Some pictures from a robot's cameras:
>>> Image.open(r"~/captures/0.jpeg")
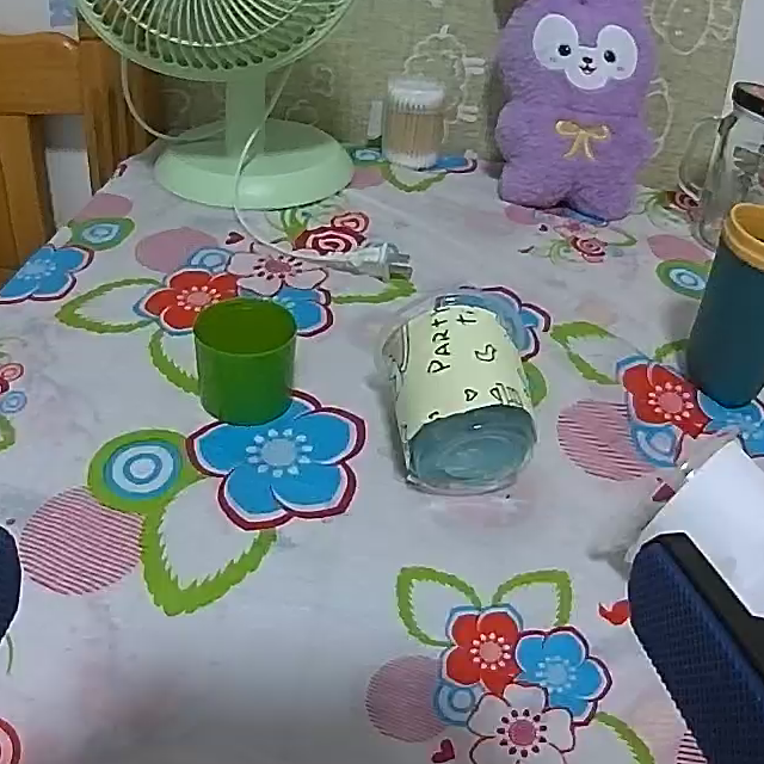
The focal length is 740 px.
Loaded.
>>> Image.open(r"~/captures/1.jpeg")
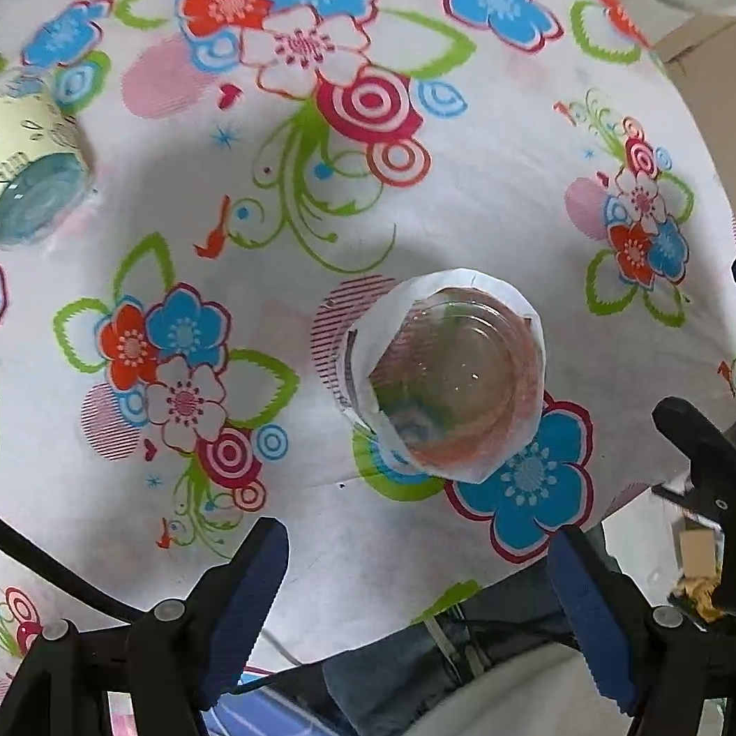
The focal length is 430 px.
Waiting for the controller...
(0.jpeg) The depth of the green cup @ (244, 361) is 35.2 cm.
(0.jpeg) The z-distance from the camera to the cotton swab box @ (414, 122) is 65.2 cm.
